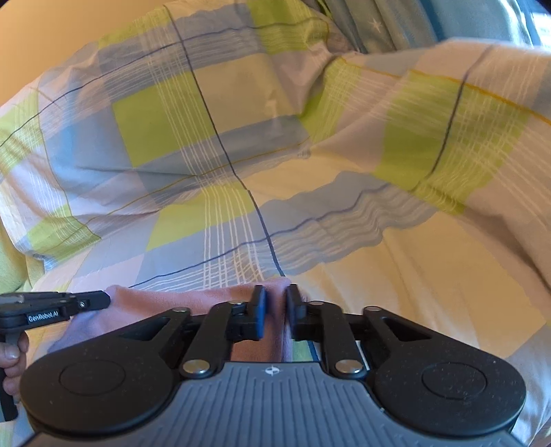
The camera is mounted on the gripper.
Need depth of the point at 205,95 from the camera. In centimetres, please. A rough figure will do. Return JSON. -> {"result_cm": 43}
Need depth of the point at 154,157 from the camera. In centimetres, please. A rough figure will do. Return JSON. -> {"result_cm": 44}
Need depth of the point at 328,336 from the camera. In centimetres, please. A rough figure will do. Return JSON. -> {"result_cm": 7}
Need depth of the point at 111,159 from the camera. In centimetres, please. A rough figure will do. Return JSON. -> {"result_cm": 41}
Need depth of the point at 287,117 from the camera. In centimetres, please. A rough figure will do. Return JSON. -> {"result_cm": 48}
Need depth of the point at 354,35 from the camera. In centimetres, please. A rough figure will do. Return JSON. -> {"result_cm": 40}
